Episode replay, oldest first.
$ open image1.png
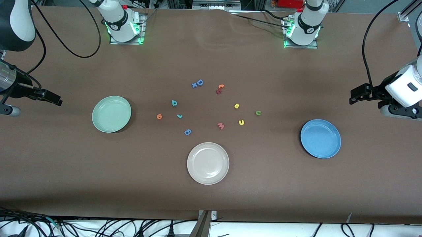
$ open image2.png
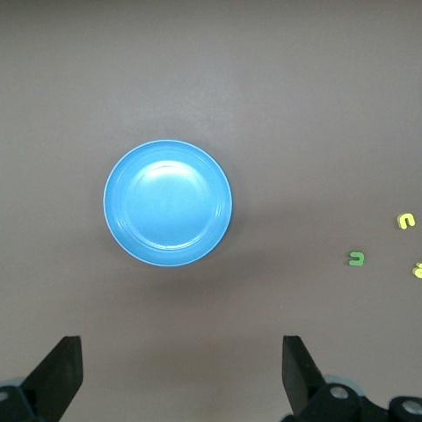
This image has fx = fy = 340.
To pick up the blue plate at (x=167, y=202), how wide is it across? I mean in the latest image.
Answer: Probably around 199 millimeters.
